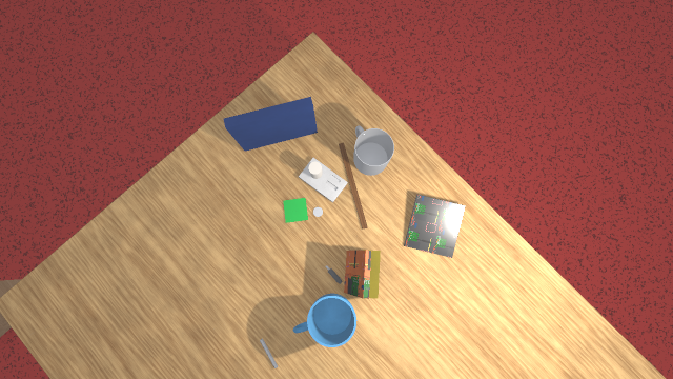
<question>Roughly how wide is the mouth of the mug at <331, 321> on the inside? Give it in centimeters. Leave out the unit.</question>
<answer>9.1</answer>
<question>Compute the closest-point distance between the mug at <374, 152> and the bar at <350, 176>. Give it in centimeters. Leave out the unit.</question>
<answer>1.2</answer>
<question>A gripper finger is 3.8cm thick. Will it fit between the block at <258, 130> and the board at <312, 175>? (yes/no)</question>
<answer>Yes.</answer>
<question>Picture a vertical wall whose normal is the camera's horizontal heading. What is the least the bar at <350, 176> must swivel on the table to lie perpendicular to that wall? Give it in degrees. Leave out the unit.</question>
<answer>15</answer>
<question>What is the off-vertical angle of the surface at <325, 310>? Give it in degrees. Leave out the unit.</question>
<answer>90</answer>
